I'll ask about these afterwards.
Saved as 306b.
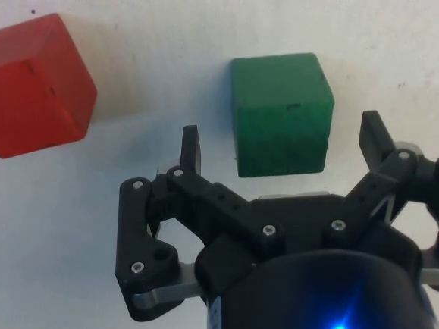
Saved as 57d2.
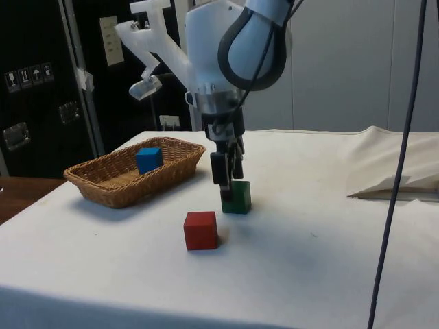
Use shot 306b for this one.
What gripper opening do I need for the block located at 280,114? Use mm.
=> My estimate is 50 millimeters.
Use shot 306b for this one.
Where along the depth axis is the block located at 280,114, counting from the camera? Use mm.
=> The depth is 233 millimeters.
